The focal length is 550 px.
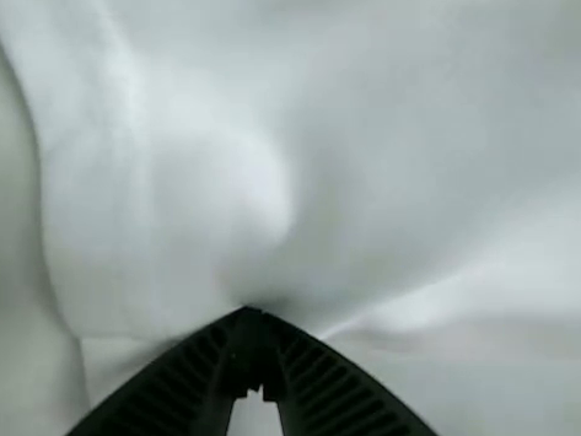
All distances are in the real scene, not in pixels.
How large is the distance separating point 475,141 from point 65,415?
0.394 feet

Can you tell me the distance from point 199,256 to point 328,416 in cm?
5.2

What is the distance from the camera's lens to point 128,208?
0.13m

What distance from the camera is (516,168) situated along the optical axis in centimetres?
13.5

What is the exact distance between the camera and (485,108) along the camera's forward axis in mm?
129

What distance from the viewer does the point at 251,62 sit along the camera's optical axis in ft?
0.40

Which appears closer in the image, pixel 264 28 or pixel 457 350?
pixel 264 28

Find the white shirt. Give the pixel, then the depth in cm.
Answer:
(327, 136), 12.8 cm

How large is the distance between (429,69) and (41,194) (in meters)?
0.09

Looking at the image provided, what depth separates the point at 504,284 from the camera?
0.15 metres

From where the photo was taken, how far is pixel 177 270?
13.7 centimetres

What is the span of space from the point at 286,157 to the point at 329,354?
0.151 ft

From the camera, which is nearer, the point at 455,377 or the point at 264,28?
the point at 264,28

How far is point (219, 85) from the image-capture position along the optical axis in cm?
12.3

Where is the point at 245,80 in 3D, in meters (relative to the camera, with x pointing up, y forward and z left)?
(0.030, 0.123, 0.010)

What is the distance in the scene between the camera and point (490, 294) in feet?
0.48

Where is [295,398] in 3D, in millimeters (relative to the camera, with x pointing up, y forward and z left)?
(-36, 109, -1)
